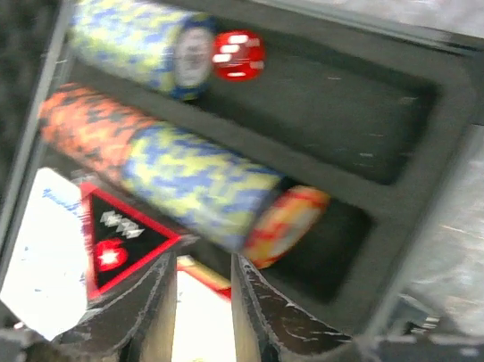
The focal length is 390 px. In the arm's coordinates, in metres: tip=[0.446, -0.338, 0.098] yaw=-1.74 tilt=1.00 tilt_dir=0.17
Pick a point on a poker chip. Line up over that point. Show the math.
Poker chip: pixel (290, 216)
Going straight down, the gripper lands at: (226, 259)
Gap right in the picture ≈ 0.030 m
Gap up in the picture ≈ 0.018 m
Picture right, in the arm's axes = (cos(yaw), sin(yaw)) = (cos(-1.74), sin(-1.74)) = (-0.168, -0.986)
Picture up, in the arm's axes = (-sin(yaw), cos(yaw)) = (0.986, -0.168)
Move = gap right · picture right + gap up · picture up = 0.030 · (-0.168, -0.986) + 0.018 · (0.986, -0.168) = (0.013, -0.033) m
New position = tip + move = (0.446, -0.338) + (0.013, -0.033) = (0.459, -0.371) m
Length of the move = √(0.013² + (-0.033)²) = 0.035 m
Lined up before the move (within 0.02 m)? 0.035 ≥ 0.02, so no
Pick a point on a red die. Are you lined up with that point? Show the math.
Red die: pixel (237, 53)
Going straight down, the gripper lands at: (226, 259)
Gap right in the picture ≈ 0.003 m
Gap up in the picture ≈ 0.094 m
Picture right, in the arm's axes = (cos(yaw), sin(yaw)) = (cos(-1.74), sin(-1.74)) = (-0.168, -0.986)
Picture up, in the arm's axes = (-sin(yaw), cos(yaw)) = (0.986, -0.168)
Move = gap right · picture right + gap up · picture up = 0.003 · (-0.168, -0.986) + 0.094 · (0.986, -0.168) = (0.092, -0.019) m
New position = tip + move = (0.446, -0.338) + (0.092, -0.019) = (0.538, -0.357) m
Length of the move = √(0.092² + (-0.019)²) = 0.094 m
Lined up (within 0.02 m)? 0.094 ≥ 0.02, so no
